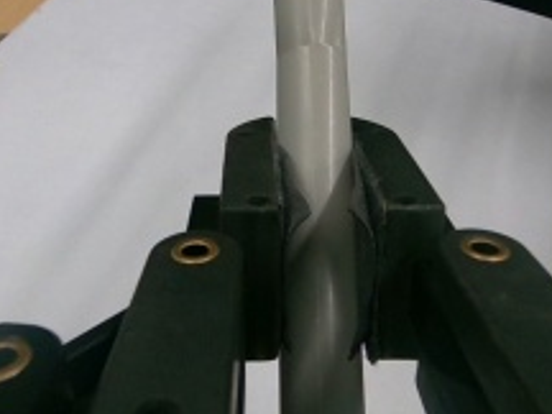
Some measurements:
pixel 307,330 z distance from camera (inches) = 4
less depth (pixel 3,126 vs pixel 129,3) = pixel 3,126
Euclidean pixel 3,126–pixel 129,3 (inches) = 7
